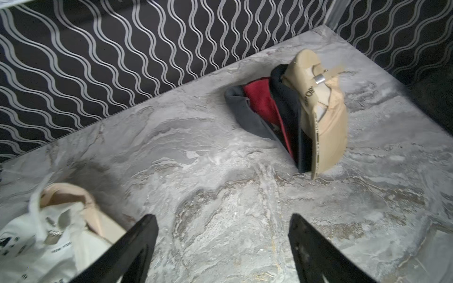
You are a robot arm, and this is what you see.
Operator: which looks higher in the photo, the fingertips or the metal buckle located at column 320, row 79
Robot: In the photo, the metal buckle located at column 320, row 79 appears higher than the fingertips.
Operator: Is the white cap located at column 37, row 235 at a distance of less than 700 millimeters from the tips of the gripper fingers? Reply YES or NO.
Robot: YES
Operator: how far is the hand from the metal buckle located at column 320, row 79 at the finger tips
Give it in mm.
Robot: Measured at the fingertips, my distance to the metal buckle located at column 320, row 79 is 391 millimeters.
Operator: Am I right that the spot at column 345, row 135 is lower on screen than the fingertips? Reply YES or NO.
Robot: NO.
